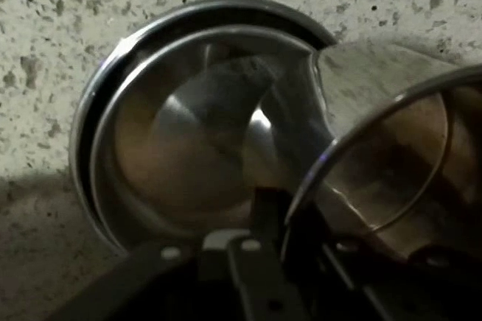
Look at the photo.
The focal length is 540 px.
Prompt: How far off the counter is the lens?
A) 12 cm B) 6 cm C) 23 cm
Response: C

